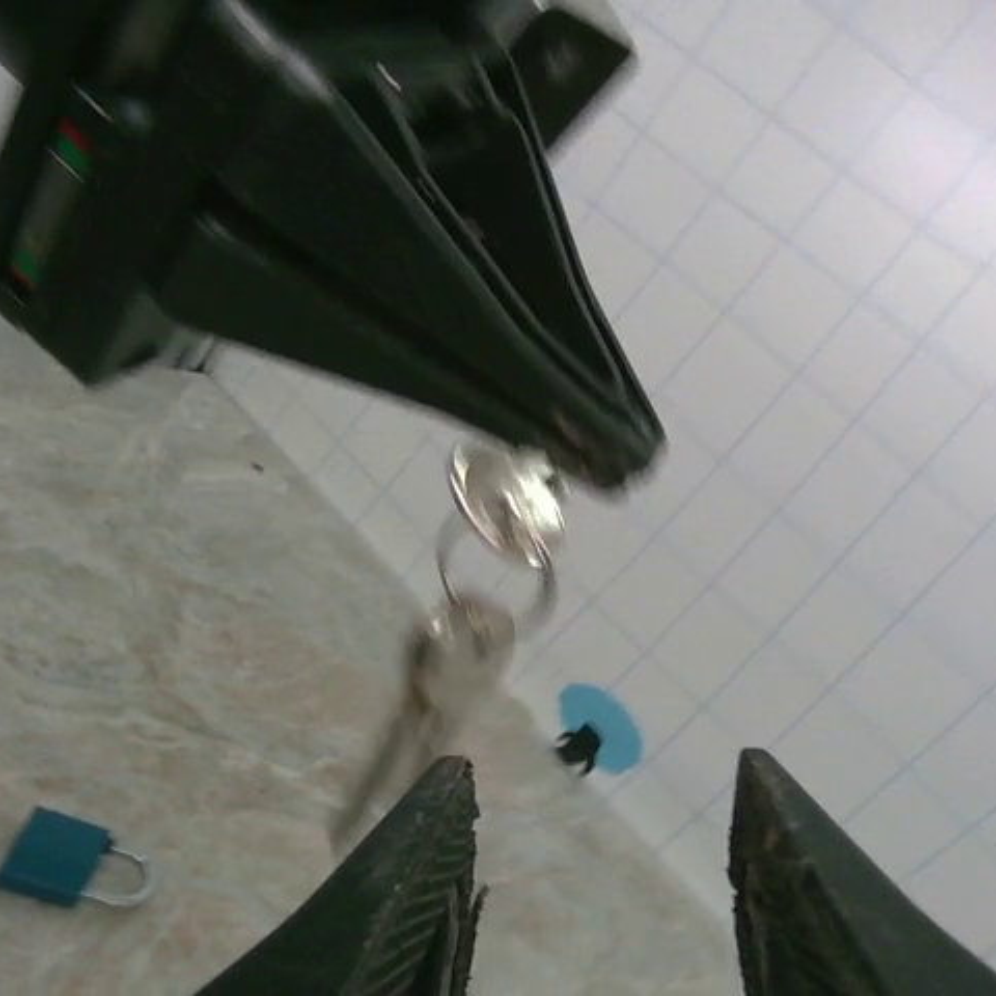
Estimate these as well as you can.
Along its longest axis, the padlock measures 64 millimetres.
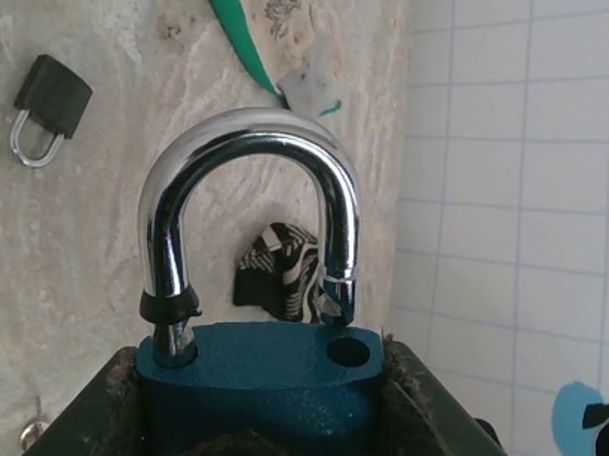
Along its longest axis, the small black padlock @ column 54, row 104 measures 50 millimetres.
